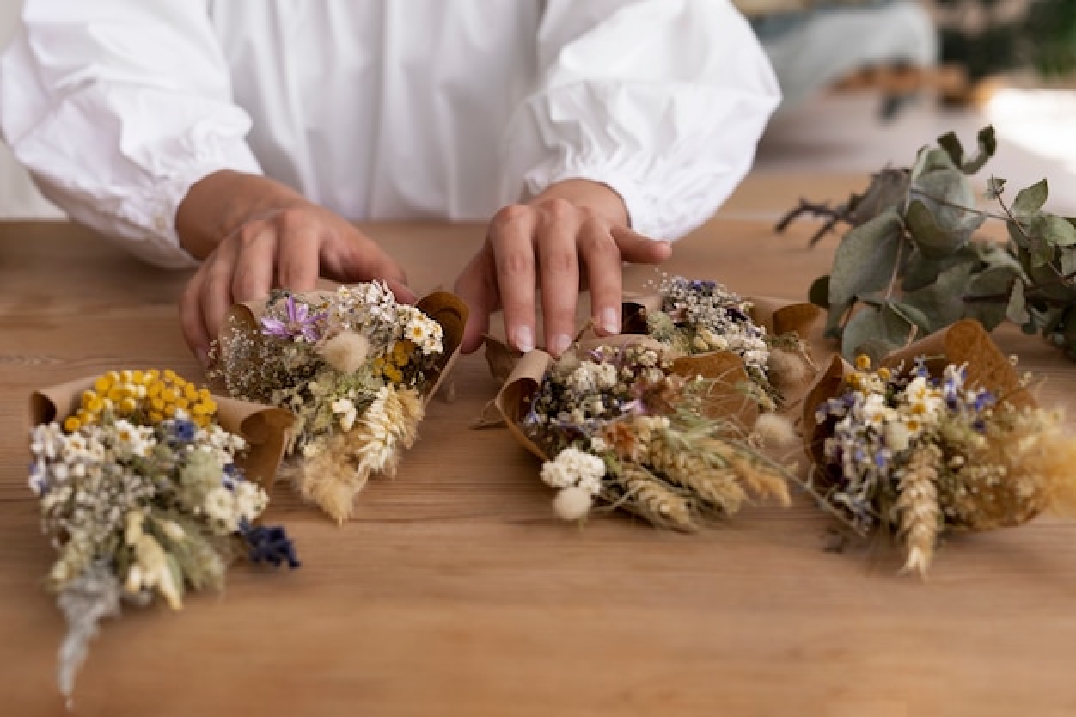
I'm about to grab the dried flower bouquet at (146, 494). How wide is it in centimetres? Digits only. 12.6
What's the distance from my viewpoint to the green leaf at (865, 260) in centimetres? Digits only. 103.3
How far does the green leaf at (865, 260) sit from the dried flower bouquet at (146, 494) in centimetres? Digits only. 44.7
